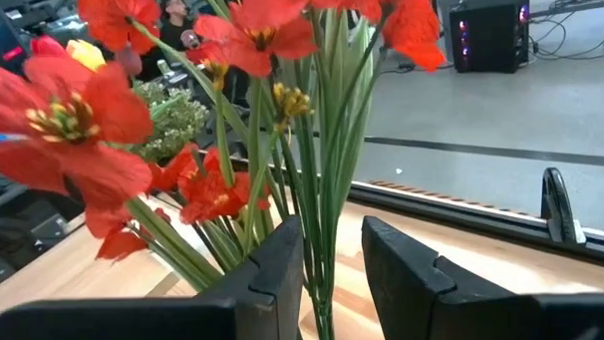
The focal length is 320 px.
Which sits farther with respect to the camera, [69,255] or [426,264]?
[69,255]

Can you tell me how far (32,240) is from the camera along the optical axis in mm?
625

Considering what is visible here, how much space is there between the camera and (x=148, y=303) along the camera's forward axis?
3.5 centimetres

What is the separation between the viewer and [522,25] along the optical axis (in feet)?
7.152

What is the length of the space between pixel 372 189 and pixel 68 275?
0.351 meters

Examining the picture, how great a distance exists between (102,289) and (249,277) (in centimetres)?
25.3

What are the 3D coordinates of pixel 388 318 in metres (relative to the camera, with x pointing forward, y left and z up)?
(0.081, -0.022, -0.038)

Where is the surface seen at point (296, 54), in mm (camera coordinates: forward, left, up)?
(104, 2, 37)

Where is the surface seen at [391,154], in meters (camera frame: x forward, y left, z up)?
(2.035, -0.566, 0.101)

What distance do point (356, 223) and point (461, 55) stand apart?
2643mm

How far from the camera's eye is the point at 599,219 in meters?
1.189

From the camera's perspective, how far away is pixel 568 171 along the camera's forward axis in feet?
4.663

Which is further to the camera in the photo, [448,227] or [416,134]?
[416,134]

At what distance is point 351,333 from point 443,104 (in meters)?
2.313

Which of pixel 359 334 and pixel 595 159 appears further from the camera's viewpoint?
pixel 595 159

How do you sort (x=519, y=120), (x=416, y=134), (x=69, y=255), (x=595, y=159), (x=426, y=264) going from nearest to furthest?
(x=426, y=264) < (x=69, y=255) < (x=595, y=159) < (x=519, y=120) < (x=416, y=134)

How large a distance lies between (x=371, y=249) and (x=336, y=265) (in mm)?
301

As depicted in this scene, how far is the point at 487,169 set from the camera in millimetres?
1611

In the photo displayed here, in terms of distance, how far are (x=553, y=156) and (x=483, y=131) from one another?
41.5 centimetres

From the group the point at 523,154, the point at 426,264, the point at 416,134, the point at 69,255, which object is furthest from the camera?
the point at 416,134

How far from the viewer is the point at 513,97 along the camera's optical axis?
81.17 inches

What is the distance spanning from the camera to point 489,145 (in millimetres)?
1759

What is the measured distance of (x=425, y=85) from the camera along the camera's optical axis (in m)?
2.668
